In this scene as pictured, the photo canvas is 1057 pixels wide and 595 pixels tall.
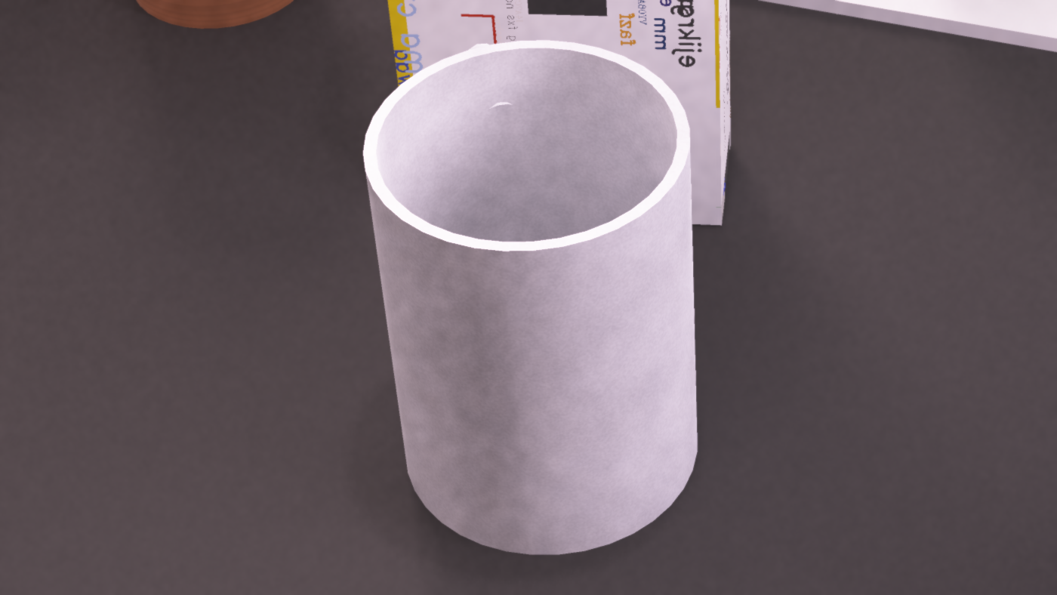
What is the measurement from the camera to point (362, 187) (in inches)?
29.80

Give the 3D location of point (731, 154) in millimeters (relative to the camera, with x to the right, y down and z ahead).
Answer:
(61, -43, 757)

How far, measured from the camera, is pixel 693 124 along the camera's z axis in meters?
0.709

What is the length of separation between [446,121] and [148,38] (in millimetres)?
212

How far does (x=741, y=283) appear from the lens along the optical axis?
2.350 ft

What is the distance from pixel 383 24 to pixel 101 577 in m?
0.238

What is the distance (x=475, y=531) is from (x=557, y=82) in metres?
0.117

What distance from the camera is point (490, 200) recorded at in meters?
0.661

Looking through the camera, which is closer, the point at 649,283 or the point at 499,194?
the point at 649,283

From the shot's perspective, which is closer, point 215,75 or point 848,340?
point 848,340

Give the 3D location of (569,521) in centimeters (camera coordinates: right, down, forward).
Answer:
(1.0, 5.7, 63.9)

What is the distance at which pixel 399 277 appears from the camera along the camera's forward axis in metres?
0.603

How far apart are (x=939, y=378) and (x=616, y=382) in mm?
116

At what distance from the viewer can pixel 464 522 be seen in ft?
2.130

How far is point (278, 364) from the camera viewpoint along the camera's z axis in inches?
27.73

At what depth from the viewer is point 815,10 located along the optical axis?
0.806 metres

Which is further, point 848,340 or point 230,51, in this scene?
point 230,51
